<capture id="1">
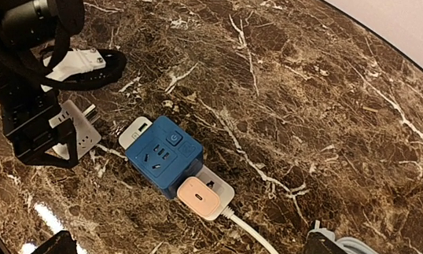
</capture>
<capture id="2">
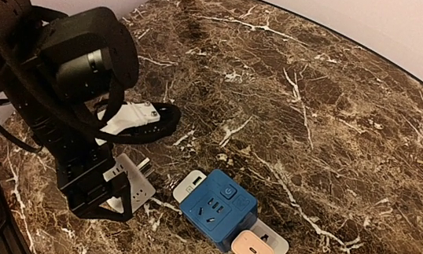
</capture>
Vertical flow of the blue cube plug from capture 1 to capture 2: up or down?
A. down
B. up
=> A
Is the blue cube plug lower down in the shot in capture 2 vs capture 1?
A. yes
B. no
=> A
